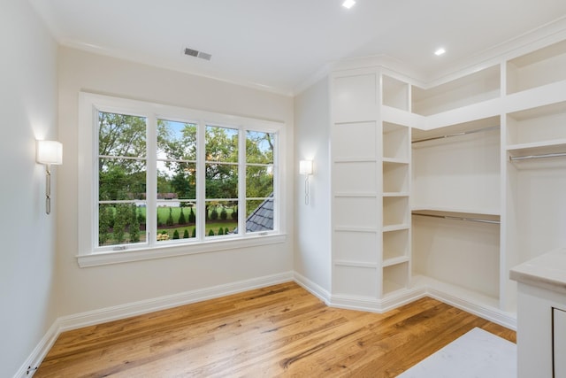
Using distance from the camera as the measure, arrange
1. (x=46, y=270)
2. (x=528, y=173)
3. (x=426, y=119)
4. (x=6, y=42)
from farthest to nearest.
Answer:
(x=426, y=119) → (x=528, y=173) → (x=46, y=270) → (x=6, y=42)

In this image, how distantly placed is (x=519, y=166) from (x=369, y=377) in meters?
2.58

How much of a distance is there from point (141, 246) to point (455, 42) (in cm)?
401

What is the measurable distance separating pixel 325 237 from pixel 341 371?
1.43 meters

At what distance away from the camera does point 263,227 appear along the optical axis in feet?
11.6

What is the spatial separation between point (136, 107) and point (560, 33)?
4136mm

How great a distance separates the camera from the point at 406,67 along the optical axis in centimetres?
287

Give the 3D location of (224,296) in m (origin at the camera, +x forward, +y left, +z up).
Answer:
(3.10, 0.77, -1.39)

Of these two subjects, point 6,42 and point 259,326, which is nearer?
point 6,42

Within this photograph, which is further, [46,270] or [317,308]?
[317,308]

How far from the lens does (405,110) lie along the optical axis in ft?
9.71

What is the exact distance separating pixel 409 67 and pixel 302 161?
172 centimetres

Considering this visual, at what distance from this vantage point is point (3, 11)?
1.52 meters

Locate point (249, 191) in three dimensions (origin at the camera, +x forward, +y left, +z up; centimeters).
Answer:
(343, 48, -4)

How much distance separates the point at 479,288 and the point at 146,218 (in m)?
4.08

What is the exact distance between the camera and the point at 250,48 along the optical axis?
2555 mm

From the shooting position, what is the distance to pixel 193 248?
2943 millimetres

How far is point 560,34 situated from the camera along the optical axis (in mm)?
2086

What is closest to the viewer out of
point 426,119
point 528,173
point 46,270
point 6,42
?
point 6,42

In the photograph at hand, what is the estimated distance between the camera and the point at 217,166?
321cm

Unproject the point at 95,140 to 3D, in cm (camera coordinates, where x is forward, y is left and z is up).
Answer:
(252, 199, 52)

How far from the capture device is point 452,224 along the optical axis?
3166mm
